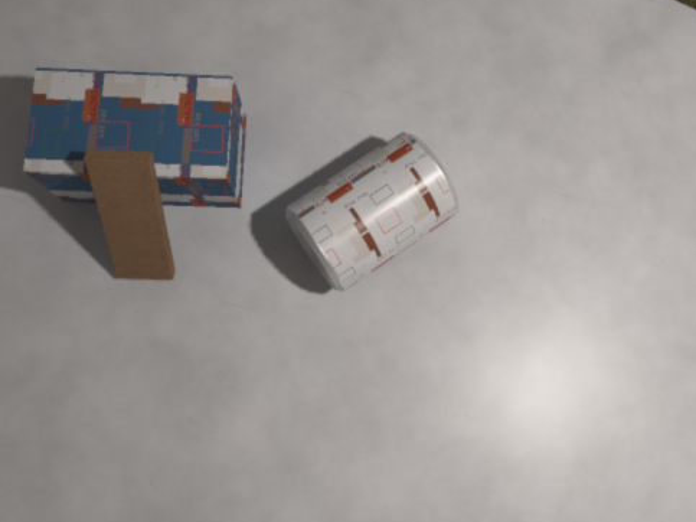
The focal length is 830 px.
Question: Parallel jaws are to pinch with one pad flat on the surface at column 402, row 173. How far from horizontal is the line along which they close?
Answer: 84°.

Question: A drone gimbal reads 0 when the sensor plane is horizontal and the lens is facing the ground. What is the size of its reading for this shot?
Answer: 10°.

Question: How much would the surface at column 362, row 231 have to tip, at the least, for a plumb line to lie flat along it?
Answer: 67°.

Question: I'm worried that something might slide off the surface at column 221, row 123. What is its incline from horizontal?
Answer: 1°.

